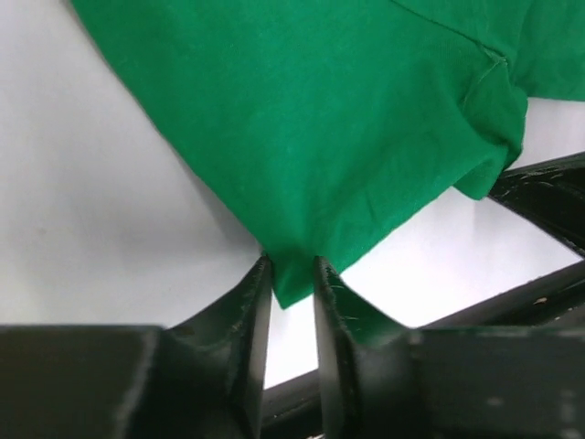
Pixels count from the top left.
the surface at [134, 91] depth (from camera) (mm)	123
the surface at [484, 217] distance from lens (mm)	225
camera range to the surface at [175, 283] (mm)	144
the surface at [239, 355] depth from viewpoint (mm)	75
